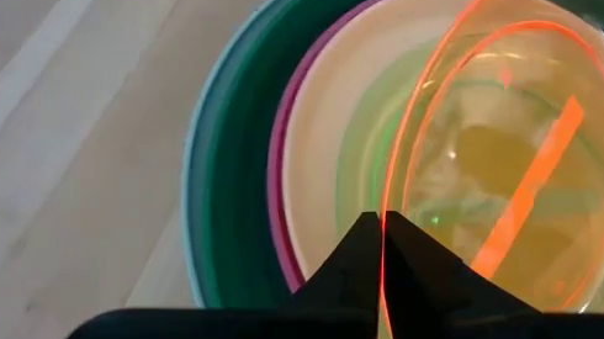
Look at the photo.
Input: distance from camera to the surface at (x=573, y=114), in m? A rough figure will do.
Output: Approximately 0.16 m.
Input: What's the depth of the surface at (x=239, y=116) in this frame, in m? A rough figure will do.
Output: Approximately 0.16 m.
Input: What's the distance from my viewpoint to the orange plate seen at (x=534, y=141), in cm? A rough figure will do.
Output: Approximately 16 cm.
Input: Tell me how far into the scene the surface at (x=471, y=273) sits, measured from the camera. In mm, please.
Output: Approximately 69 mm.
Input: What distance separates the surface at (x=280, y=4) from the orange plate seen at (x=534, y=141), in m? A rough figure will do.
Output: Approximately 0.12 m.
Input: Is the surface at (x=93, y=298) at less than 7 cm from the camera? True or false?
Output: False.
